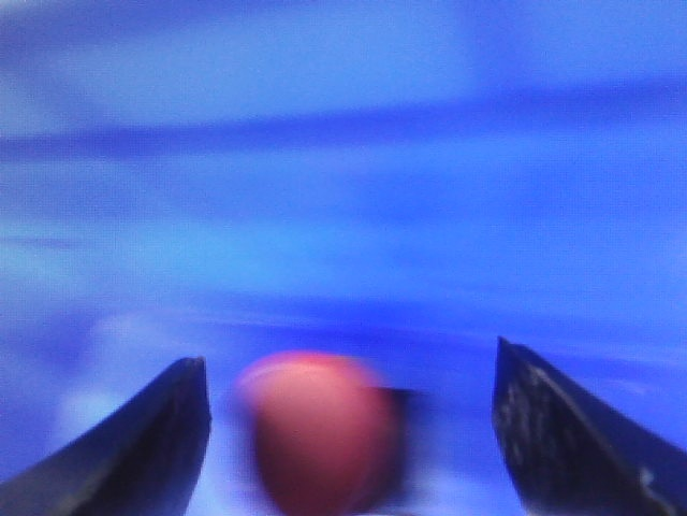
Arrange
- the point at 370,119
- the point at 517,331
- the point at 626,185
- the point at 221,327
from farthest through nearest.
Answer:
the point at 221,327, the point at 517,331, the point at 370,119, the point at 626,185

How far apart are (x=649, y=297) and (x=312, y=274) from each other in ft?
0.33

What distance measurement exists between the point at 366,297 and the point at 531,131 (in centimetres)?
7.8

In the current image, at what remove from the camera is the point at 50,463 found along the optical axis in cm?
7.5

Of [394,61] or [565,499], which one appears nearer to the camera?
[565,499]

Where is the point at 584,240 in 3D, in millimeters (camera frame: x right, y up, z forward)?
(61, 1, 133)

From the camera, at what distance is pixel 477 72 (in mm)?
149

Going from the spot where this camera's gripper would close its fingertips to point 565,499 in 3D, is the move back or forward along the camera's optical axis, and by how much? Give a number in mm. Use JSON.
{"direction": "back", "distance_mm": 31}

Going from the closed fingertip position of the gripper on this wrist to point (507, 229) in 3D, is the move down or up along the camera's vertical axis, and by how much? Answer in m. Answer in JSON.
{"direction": "up", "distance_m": 0.036}

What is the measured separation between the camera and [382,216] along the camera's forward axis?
6.01 inches

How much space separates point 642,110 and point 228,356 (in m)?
0.18

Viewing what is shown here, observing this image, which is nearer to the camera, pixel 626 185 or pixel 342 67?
pixel 626 185

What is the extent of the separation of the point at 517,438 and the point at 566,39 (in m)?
0.10

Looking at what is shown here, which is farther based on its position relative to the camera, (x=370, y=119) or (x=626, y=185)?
(x=370, y=119)

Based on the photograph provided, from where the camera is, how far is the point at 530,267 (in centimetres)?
14.4

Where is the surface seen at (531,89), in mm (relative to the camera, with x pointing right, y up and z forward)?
(51, 42, 142)

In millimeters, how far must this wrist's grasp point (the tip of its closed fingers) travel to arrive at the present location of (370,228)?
54

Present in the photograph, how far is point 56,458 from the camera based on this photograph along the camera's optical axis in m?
0.08

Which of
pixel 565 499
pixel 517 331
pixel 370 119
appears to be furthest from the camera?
pixel 517 331

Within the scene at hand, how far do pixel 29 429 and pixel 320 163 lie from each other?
6.35 inches

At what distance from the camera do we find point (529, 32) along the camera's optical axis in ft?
0.49

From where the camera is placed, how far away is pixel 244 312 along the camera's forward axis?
0.24 metres

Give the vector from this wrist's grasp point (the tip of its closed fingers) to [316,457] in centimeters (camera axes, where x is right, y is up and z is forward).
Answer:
(-0.9, -2.2, 2.0)

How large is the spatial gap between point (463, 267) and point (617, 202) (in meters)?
0.04

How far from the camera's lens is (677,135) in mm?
126

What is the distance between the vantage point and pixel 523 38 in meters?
0.15

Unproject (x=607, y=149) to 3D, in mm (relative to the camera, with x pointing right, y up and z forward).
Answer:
(65, 23, 130)
